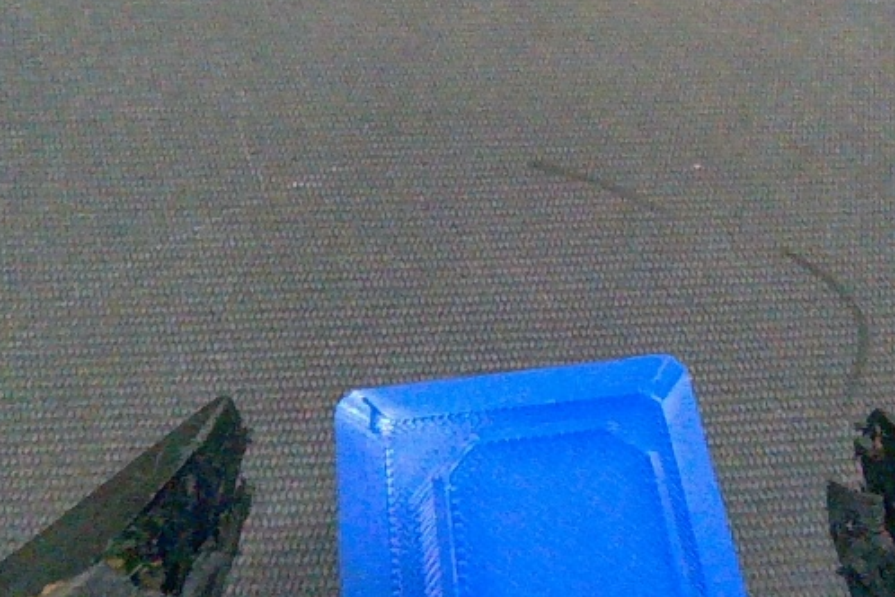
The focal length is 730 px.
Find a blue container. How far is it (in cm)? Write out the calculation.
Position in the image: (538, 536)
Edge pixels: (340, 539), (724, 519)
Apparent size = sqrt((724 - 340)^2 + (539 - 519)^2) = 385 px
Real size ≈ 4.5 cm
Depth = focal length * real size / apparent size = 730 * 4.5 / 385 = 8.5 cm
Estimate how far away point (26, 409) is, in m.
0.158
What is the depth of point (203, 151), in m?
0.197
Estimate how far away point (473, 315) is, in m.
0.175
